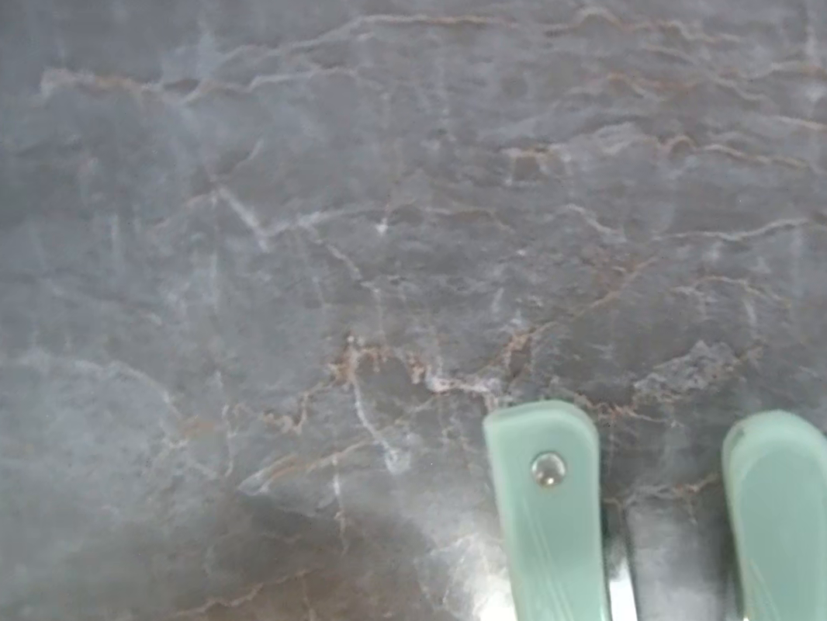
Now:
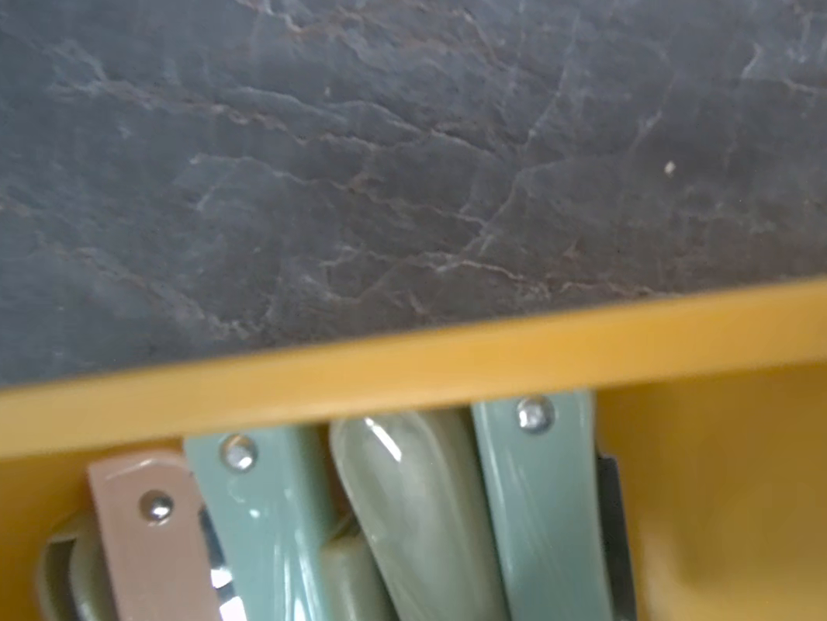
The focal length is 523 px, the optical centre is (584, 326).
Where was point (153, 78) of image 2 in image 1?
out of view
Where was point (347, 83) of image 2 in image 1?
out of view
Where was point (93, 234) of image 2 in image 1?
out of view
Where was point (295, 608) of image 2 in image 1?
out of view
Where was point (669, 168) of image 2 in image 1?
out of view
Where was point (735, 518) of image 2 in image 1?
out of view
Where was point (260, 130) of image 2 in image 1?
out of view
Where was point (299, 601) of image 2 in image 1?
out of view
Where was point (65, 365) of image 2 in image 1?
out of view
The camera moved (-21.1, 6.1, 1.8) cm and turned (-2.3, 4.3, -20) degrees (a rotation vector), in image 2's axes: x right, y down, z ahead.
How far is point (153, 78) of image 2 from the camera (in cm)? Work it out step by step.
Same point in image 1: out of view, so can't triangulate
Depth by eye ≈ 10.6 cm
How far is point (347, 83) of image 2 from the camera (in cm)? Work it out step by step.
Same point in image 1: out of view, so can't triangulate
Depth by eye ≈ 10.4 cm
